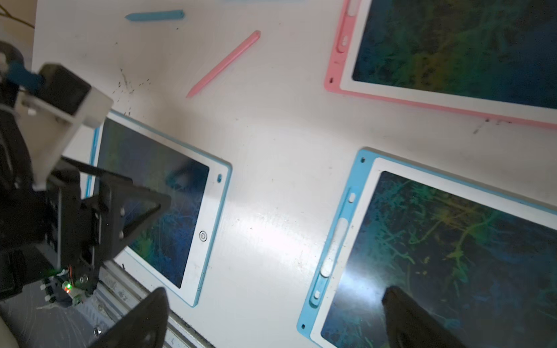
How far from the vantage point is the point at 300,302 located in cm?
23.8

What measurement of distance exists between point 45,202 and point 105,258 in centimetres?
6.6

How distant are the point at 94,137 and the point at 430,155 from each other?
0.482m

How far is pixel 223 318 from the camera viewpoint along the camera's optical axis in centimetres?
27.9

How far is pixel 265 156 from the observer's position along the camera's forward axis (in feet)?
0.811

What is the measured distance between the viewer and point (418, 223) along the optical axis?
0.629ft

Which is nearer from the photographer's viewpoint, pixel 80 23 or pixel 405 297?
pixel 405 297

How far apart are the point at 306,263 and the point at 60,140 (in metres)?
0.245

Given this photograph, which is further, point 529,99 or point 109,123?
point 109,123

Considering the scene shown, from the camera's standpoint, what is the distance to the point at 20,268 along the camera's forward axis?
1.153 ft

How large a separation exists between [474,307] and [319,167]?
0.159 m

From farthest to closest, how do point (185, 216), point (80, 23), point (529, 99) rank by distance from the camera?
point (80, 23), point (185, 216), point (529, 99)

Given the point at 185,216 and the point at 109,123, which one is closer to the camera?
the point at 185,216

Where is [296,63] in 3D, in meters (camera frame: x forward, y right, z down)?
(0.231, 0.018, -0.105)

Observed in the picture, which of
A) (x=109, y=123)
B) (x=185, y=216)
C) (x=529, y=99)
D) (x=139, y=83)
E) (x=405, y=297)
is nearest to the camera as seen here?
(x=405, y=297)

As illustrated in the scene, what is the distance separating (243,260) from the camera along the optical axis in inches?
10.37

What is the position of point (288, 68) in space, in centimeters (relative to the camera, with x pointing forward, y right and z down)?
(23.5, 1.0, -10.2)

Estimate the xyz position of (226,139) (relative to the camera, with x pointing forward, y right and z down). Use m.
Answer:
(0.267, -0.063, -0.039)

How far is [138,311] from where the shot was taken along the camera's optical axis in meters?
0.078

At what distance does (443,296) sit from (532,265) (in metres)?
0.060

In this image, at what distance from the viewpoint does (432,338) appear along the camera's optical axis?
7.3 centimetres

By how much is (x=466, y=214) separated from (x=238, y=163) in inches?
8.42

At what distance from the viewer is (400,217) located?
19.7 centimetres
